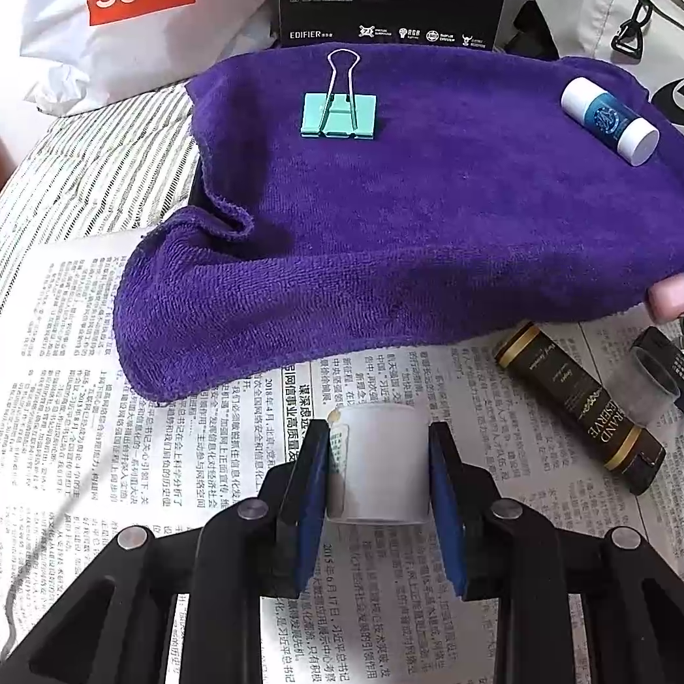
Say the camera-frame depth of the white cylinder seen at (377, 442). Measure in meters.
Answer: Around 0.099 meters.
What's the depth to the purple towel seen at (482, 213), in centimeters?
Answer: About 18.1 centimeters from the camera.
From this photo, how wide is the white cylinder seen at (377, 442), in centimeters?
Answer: roughly 2.5 centimeters
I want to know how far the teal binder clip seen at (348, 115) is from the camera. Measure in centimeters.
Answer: Close to 20.1 centimeters.
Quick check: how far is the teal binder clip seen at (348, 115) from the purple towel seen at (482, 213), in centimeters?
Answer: approx 9.5 centimeters
